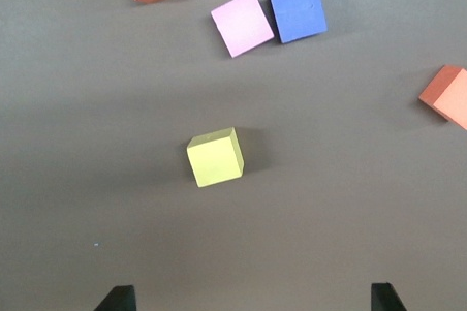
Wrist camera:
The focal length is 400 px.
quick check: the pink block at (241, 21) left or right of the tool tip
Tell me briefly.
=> Left!
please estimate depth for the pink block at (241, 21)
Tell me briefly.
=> The pink block at (241, 21) sits about 49.1 cm away.
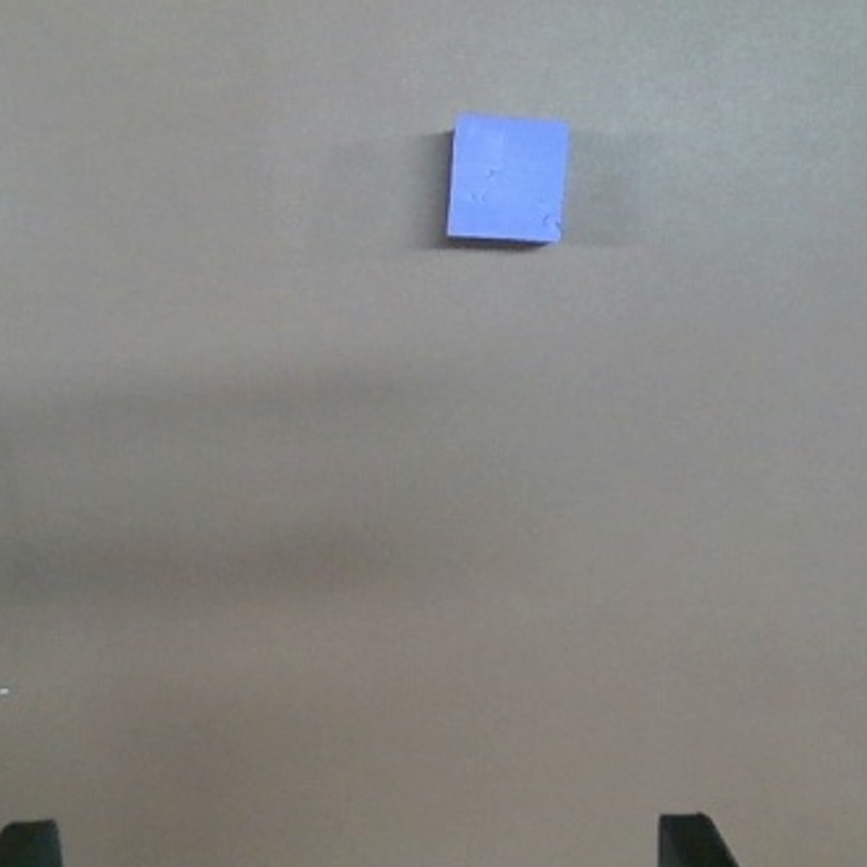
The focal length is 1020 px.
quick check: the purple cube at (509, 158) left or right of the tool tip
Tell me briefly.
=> Right!
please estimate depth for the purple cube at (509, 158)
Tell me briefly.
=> The purple cube at (509, 158) sits about 52.9 cm away.
